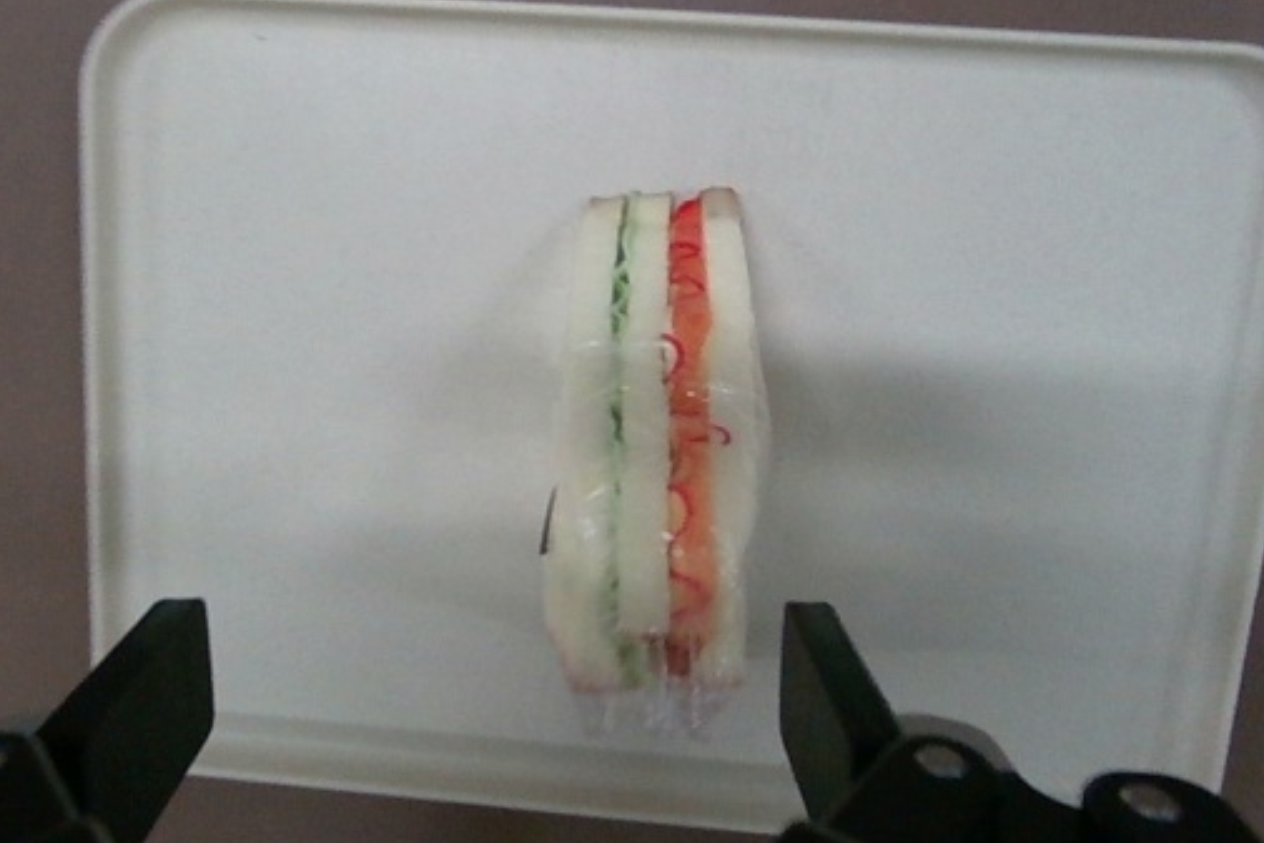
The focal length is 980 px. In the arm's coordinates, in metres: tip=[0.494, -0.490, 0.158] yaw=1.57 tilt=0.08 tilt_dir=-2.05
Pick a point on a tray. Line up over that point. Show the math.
Tray: at (269, 317)
Where the gripper would land: (550, 468)
Offset right in the picture ≈ -0.097 m
Offset up in the picture ≈ 0.029 m
Picture right, in the arm's axes = (cos(yaw), sin(yaw)) = (cos(1.57), sin(1.57)) = (0.001, 1.000)
Picture up, in the arm's axes = (-sin(yaw), cos(yaw)) = (-1.000, 0.001)
Move = offset right * picture right + offset up * picture up = -0.097 * (0.001, 1.000) + 0.029 * (-1.000, 0.001) = (-0.029, -0.097) m
Target = tip + move = (0.494, -0.490) + (-0.029, -0.097) = (0.465, -0.587) m
Distance to move = sqrt((-0.029)^2 + (-0.097)^2) = 0.101 m
Lined up before moving (within 0.02 m)? 0.101 >= 0.02, so no
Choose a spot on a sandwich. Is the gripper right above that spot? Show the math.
Sandwich: at (655, 462)
Where the gripper would land: (550, 468)
Offset right in the picture ≈ 0.027 m
Offset up in the picture ≈ 0.004 m
Picture right, in the arm's axes = (cos(yaw), sin(yaw)) = (cos(1.57), sin(1.57)) = (0.001, 1.000)
Picture up, in the arm's axes = (-sin(yaw), cos(yaw)) = (-1.000, 0.001)
Move = offset right * picture right + offset up * picture up = 0.027 * (0.001, 1.000) + 0.004 * (-1.000, 0.001) = (-0.004, 0.027) m
Target = tip + move = (0.494, -0.490) + (-0.004, 0.027) = (0.490, -0.463) m
Distance to move = sqrt((-0.004)^2 + 0.027^2) = 0.027 m
Lined up (within 0.02 m)? 0.027 >= 0.02, so no
